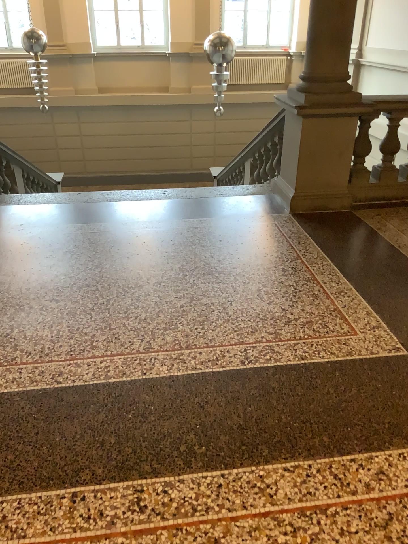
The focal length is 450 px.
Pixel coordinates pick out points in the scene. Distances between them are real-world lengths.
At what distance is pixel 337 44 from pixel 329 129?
64cm

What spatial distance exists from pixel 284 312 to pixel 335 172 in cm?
187

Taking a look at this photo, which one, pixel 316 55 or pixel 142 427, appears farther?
pixel 316 55

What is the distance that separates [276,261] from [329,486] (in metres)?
1.76

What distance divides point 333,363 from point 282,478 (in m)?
0.73

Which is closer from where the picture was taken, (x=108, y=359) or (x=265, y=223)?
(x=108, y=359)

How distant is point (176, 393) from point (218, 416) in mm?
233

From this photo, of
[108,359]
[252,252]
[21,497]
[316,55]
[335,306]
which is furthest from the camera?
[316,55]

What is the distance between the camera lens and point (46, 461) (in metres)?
1.70

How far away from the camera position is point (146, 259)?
10.5 ft

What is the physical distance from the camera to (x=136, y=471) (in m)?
1.66

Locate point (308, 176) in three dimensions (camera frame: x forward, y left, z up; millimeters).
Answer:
(3930, -914, 781)

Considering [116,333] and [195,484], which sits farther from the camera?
[116,333]

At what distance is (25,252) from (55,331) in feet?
3.60

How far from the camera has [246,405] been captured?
1.95 meters

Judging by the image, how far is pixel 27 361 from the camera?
7.25 ft

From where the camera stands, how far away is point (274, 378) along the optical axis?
211 centimetres

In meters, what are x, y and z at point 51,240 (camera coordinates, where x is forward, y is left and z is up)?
(3.50, 1.18, 0.20)

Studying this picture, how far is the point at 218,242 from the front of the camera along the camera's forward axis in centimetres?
345

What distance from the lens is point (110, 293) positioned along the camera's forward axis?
2.78 metres

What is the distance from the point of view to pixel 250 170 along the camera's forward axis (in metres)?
4.81

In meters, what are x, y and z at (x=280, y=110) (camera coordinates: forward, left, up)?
(4.05, -0.70, 1.40)

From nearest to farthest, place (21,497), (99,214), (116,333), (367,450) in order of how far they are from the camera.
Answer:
1. (21,497)
2. (367,450)
3. (116,333)
4. (99,214)
